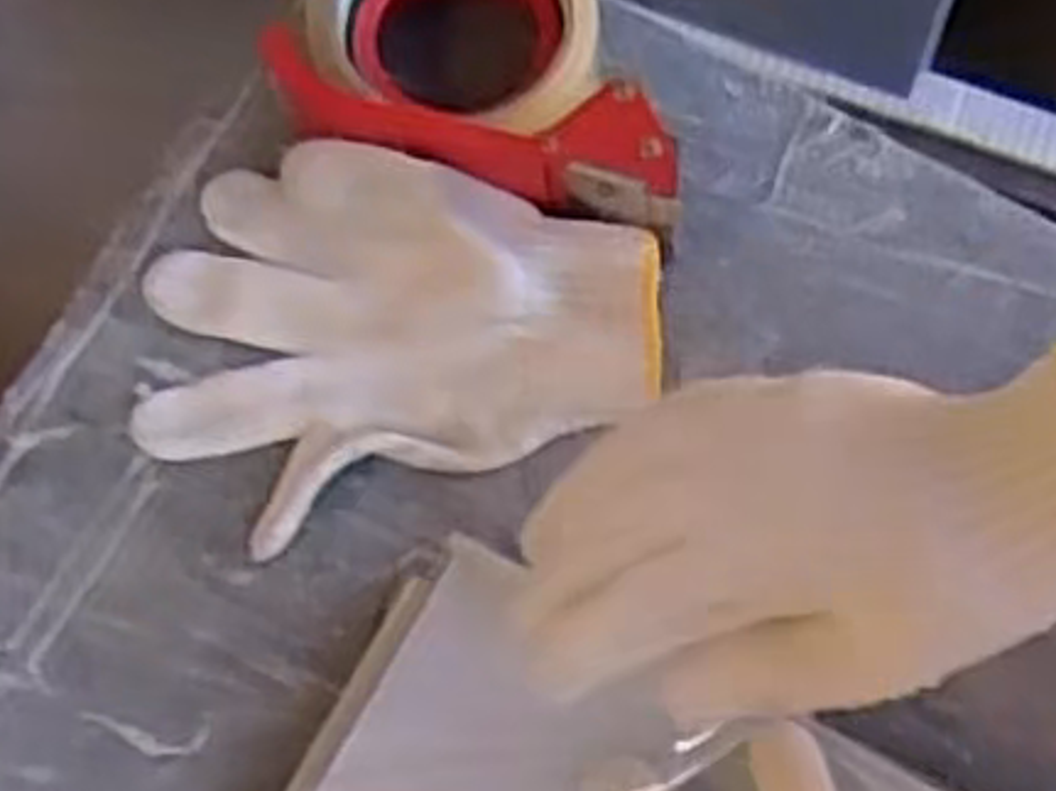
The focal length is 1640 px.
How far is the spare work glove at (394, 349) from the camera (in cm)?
54.7
